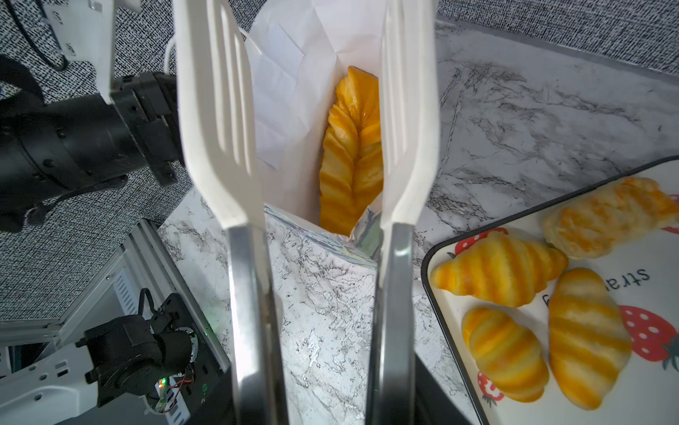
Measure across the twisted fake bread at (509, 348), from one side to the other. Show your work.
Actual size ≈ 6.6 cm
Edges: (485, 374), (528, 329)
Size in pixels = sqrt((528 - 485)^2 + (374 - 329)^2) = 62 px
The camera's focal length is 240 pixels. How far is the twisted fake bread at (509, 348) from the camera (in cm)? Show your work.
Depth = focal length * actual size / size in pixels = 240 * 6.6 / 62 = 25.5 cm
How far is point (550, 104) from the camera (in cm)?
36.2
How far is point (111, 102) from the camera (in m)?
0.162
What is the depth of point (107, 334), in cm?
31.0
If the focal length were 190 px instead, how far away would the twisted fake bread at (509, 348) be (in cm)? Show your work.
Depth = focal length * actual size / size in pixels = 190 * 6.6 / 62 = 20.2 cm
